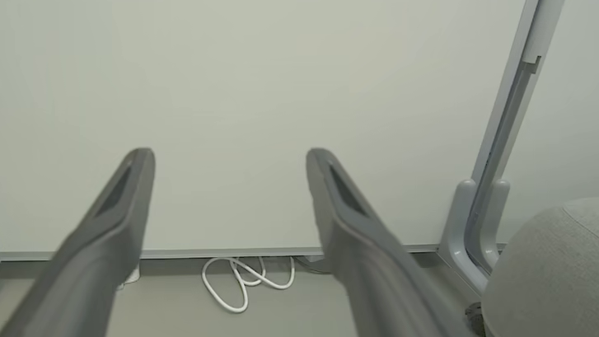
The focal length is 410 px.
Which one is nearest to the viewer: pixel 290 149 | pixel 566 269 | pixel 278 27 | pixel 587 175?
pixel 566 269

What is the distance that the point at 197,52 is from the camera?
638 millimetres

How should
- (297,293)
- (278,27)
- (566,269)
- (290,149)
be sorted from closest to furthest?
(566,269)
(278,27)
(290,149)
(297,293)

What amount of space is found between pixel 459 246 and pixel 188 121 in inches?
25.77

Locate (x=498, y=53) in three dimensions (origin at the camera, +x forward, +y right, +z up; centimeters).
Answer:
(77.8, 36.5, 21.5)

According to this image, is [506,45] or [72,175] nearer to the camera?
[72,175]

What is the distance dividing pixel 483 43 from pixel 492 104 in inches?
5.03

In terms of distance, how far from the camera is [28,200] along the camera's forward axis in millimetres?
682

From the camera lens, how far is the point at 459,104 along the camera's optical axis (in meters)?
0.808

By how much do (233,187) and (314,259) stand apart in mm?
289

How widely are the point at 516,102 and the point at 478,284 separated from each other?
0.373 metres

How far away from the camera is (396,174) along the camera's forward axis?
0.847 metres

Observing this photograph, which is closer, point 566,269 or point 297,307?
point 566,269

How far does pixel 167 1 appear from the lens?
0.591m

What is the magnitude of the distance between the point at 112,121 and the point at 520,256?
26.63 inches

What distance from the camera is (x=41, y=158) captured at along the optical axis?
0.653 metres

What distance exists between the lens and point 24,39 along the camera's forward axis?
1.841 ft

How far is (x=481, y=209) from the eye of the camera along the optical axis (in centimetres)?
95.2

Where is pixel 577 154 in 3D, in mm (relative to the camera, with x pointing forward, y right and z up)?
(935, 591, 33)

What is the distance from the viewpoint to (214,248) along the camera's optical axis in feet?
2.705

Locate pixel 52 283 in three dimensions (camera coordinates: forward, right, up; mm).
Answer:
(65, -42, -20)

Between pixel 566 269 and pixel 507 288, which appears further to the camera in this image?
pixel 507 288

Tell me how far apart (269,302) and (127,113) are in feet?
1.528
